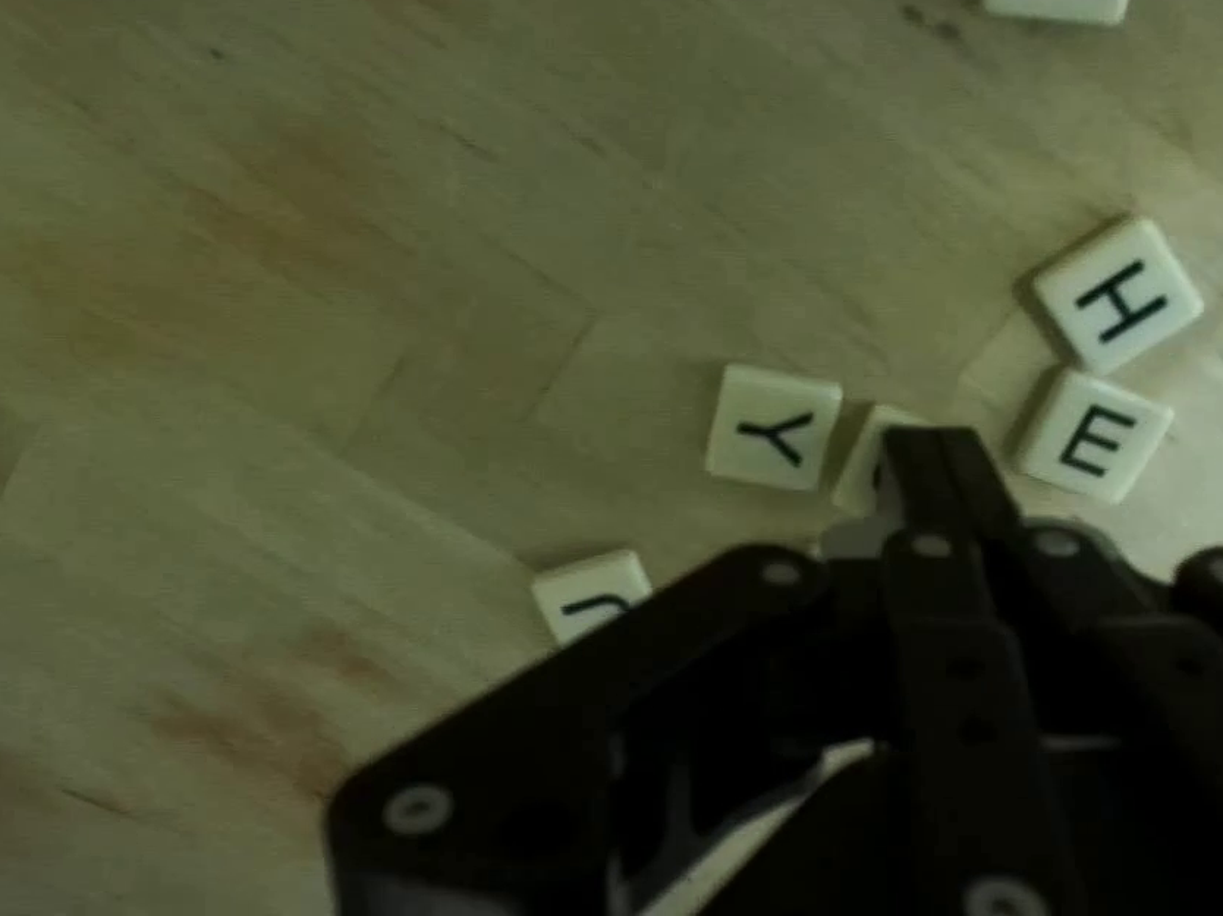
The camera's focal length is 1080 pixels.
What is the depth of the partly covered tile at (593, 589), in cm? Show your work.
True size ≈ 1.9 cm
Edge pixels: (540, 613), (642, 568)
Size in pixels = √((642 − 540)² + (613 − 568)²) = 111 px
Distance = focal length × true size ÷ size in pixels = 1080 × 1.9 ÷ 111 = 18.5 cm
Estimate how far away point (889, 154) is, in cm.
15.6
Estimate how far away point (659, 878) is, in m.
0.103
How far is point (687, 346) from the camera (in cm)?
16.9
